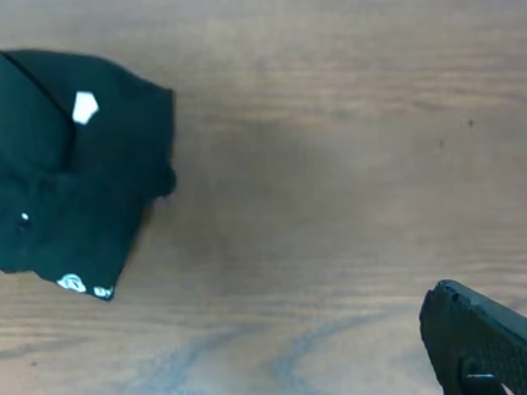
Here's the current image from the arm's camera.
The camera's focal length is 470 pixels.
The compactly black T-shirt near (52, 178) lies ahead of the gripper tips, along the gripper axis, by 10.6 inches.
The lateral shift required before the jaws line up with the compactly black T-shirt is 5.0 inches to the left.
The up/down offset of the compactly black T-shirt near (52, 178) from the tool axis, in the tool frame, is 5.1 inches down.
